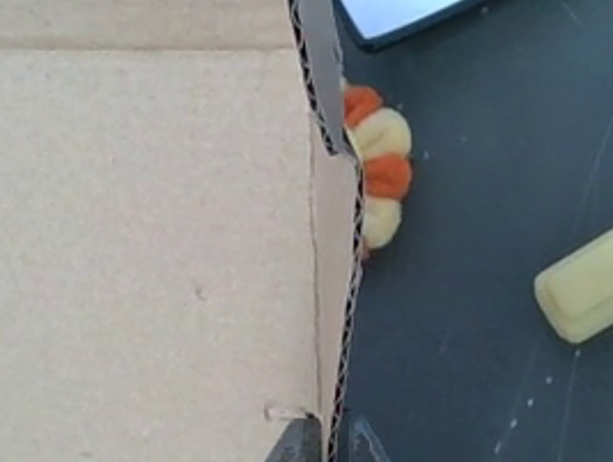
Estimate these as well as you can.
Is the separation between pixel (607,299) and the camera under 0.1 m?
no
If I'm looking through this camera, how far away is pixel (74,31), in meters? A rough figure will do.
0.19 m, roughly.
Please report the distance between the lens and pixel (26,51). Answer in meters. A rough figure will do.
It's 0.20 m away.
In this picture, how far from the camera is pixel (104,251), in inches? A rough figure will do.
8 in from the camera.
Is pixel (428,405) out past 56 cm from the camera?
no
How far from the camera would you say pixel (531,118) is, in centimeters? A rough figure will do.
Depth: 29 cm.
